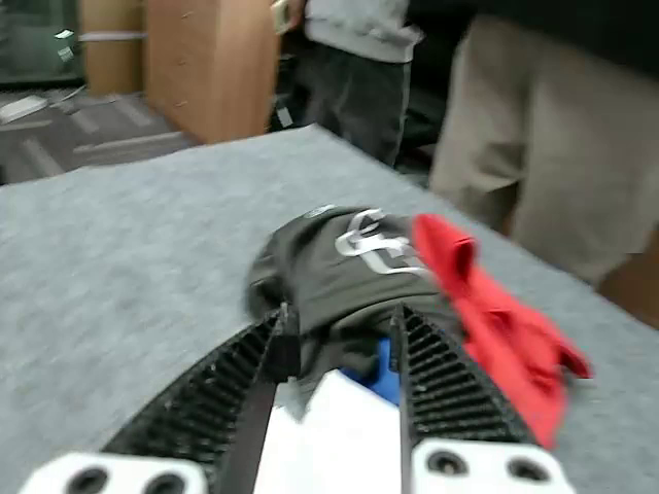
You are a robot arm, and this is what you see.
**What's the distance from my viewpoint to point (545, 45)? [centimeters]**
It's roughly 53.4 cm from the lens.

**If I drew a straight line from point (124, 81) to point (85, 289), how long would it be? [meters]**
The distance is about 2.108 m.

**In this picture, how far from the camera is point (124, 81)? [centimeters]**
The camera is 218.0 cm from point (124, 81).

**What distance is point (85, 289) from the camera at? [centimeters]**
35.6 cm or so.

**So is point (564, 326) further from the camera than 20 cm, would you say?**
Yes

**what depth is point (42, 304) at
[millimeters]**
The camera is 340 mm from point (42, 304).

